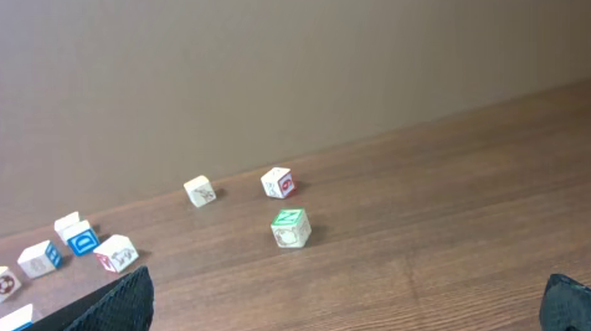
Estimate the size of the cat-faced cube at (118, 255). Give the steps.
True size: about 3.7 cm
Endpoints: (106, 241), (127, 266)
Apparent size = sqrt((127 - 106)^2 + (266 - 241)^2) = 33 px
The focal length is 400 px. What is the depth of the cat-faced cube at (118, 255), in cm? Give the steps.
Distance = focal length * true size / apparent size = 400 * 3.7 / 33 = 44.8 cm
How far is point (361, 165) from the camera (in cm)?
55.7
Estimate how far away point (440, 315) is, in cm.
30.9
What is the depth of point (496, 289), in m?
0.318
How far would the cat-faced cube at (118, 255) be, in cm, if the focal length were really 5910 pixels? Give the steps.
Distance = focal length * true size / apparent size = 5910 * 3.7 / 33 = 662.6 cm
